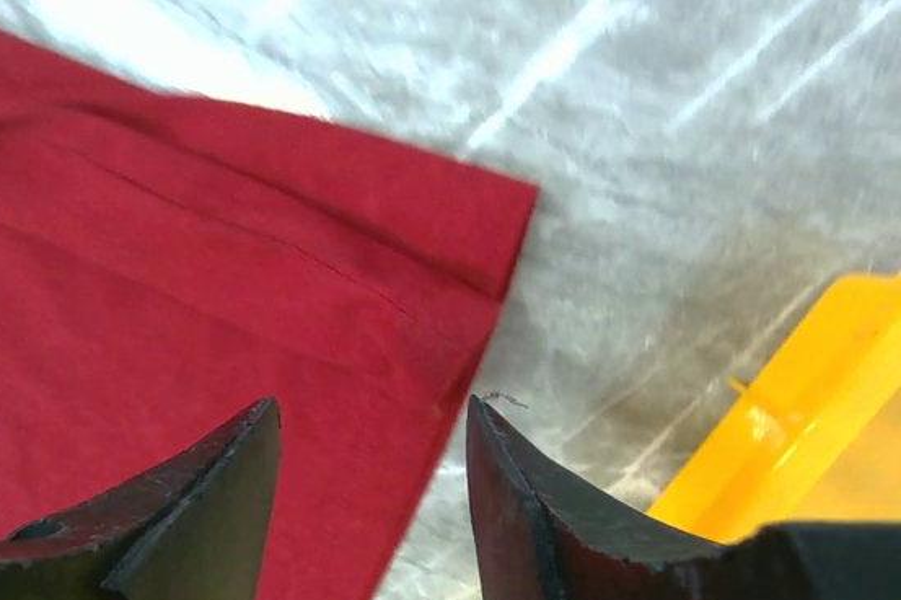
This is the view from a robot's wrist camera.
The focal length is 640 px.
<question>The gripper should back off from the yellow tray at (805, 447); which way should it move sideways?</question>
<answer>left</answer>
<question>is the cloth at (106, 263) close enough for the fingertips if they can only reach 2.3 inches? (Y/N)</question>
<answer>N.</answer>
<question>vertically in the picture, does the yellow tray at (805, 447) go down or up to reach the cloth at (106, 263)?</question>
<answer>up</answer>
